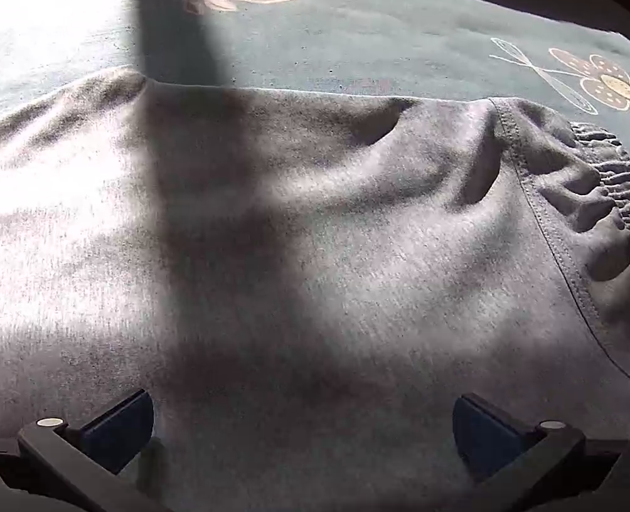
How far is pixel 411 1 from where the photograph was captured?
1.385 ft

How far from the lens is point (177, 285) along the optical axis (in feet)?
0.591

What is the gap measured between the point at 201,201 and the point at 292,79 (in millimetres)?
133

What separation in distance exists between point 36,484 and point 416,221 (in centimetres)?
18.6

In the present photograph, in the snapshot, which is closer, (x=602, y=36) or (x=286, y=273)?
(x=286, y=273)

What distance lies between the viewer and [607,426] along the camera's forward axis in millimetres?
152

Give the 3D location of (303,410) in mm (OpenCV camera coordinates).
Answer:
(-4, 53, 154)

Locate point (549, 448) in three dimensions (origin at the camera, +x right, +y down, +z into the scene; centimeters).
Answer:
(4.4, 3.5, 7.4)

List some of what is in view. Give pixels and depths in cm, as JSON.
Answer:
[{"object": "grey sweatpants", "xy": [258, 245], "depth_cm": 19.6}]

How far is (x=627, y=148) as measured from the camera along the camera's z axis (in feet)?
1.014

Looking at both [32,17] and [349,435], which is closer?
[349,435]

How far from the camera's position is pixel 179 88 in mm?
250

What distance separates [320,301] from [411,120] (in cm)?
12.9

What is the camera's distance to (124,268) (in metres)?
0.182

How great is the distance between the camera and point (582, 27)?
1.607ft

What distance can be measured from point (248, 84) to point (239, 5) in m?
0.142

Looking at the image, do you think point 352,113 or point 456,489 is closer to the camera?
point 456,489

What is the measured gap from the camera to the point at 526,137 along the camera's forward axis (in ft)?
0.770
